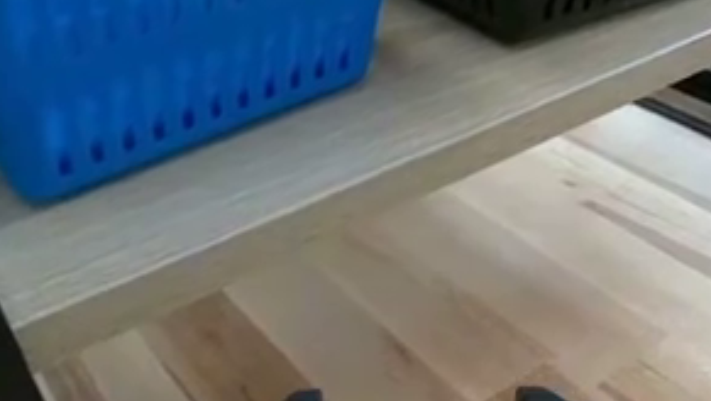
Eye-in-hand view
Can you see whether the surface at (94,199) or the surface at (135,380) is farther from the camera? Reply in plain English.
It would be the surface at (135,380).
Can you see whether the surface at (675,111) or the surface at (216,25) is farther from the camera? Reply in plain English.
It would be the surface at (675,111).
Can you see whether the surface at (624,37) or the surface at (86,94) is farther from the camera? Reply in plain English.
It would be the surface at (624,37).
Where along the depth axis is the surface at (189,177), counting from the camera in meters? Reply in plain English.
Close to 0.179m.
